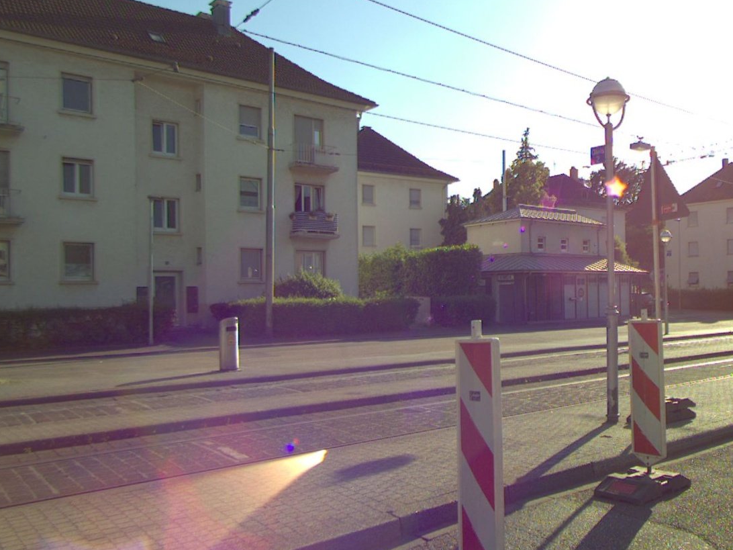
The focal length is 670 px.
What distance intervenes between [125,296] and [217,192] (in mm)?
5296

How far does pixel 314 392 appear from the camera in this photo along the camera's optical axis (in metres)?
10.2

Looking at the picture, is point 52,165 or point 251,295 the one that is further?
point 251,295

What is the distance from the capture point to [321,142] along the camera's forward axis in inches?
1207

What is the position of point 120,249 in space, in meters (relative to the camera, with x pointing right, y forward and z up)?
(-8.92, 25.94, 0.90)

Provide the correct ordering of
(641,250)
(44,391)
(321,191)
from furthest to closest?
(641,250)
(321,191)
(44,391)

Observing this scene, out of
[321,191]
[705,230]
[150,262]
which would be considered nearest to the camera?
[150,262]

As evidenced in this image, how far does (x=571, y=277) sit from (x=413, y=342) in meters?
15.9

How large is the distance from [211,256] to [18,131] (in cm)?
764

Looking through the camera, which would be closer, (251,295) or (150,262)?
(150,262)

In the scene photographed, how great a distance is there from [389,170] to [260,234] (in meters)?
21.5

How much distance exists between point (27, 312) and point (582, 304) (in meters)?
25.4

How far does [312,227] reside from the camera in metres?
29.6

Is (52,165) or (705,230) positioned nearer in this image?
(52,165)

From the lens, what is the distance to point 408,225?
50.2 m

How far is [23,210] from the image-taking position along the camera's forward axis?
24.3 metres

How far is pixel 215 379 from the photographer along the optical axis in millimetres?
12570

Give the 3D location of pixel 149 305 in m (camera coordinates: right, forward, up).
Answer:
(-6.78, 22.25, -0.92)

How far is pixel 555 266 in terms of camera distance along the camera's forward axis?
3281cm

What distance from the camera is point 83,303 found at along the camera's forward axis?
25.2 m

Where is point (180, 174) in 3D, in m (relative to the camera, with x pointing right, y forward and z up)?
(-7.31, 27.80, 3.85)

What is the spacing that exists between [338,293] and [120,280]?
8025 mm

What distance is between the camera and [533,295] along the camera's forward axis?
1380 inches
